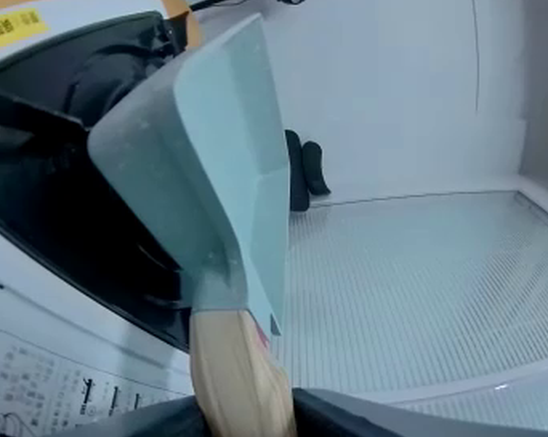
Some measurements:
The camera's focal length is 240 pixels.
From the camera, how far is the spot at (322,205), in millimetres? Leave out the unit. 1438
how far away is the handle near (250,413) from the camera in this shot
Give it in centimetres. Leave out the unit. 5.9
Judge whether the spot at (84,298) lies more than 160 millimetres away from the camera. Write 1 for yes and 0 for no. 0
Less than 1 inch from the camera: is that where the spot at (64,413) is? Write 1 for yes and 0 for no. 0
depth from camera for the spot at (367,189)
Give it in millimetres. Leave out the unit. 1434
